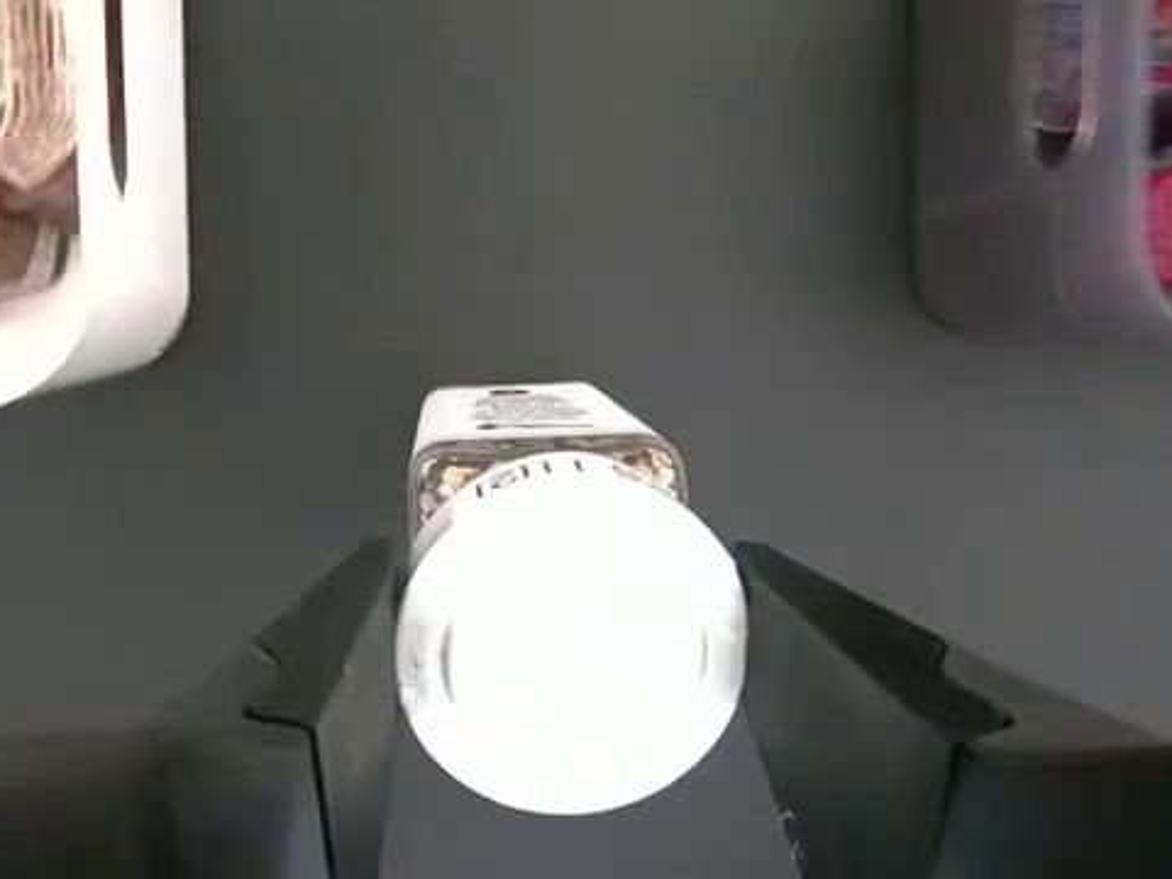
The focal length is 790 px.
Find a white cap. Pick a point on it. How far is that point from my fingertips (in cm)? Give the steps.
Where the fingertips would meet: at (575, 578), depth ≈ 10.9 cm
White cap: at (575, 601), depth ≈ 9.7 cm
Forward = object depth - fingertip depth = 9.7 - 10.9 = -1.2 cm
Right of the fingertips ≈ -0.1 cm
Down from the fingertips ≈ 0.1 cm
Straight-line distance = √(forward² + right² + down²) = √((-1.2)² + (-0.1)² + 0.1²) = 1.2 cm
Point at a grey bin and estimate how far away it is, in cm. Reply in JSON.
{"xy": [1029, 228], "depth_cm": 17.8}
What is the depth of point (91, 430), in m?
0.21
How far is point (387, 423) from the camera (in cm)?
22.1
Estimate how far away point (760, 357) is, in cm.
23.0
